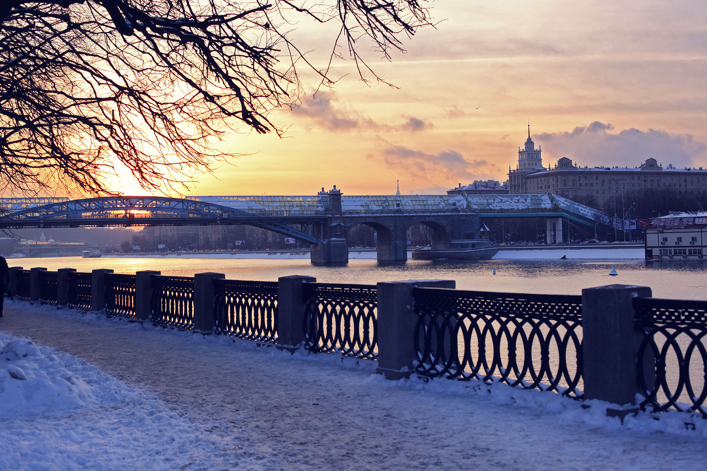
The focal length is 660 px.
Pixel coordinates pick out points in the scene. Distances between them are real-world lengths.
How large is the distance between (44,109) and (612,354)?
7048 millimetres

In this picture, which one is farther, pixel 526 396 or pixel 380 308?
pixel 380 308

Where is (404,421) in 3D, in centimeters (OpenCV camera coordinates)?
(46, 171, 608)

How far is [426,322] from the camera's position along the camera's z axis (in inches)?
308

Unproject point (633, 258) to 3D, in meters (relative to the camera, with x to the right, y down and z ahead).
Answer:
(31.44, 2.57, 74.12)

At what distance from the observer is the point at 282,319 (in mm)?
9820

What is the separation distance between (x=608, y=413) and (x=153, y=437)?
3.92 meters

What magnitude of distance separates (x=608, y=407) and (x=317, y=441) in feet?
8.46

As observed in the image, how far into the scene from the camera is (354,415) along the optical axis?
6.32 meters

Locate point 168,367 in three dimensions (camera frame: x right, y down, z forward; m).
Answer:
(-2.52, 1.80, 8.99)

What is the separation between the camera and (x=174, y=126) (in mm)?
8453

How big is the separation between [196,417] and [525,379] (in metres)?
5.45

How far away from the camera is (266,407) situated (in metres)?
6.67

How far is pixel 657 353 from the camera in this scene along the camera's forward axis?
5.73 m

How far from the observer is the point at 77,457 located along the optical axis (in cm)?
489

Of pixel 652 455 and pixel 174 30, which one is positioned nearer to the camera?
pixel 652 455

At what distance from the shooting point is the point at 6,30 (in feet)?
29.1

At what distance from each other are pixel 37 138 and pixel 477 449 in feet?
23.7

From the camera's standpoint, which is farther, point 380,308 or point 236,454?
point 380,308

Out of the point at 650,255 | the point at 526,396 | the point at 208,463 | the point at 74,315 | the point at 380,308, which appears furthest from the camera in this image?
the point at 650,255

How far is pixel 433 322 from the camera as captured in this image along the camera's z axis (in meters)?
7.60

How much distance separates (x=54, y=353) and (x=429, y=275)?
142 feet

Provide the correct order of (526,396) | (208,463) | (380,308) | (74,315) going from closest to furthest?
1. (208,463)
2. (526,396)
3. (380,308)
4. (74,315)
